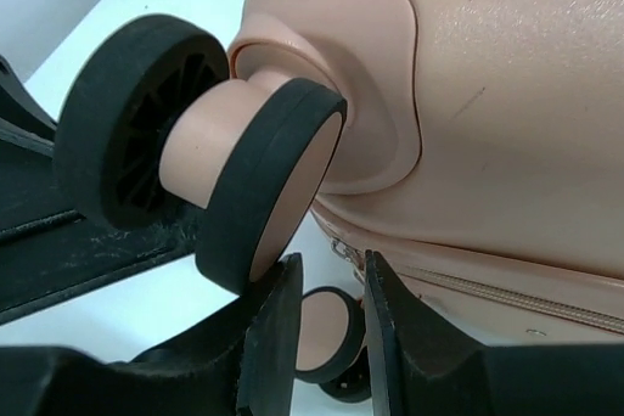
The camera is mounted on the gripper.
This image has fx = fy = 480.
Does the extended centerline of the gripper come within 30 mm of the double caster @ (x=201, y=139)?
no
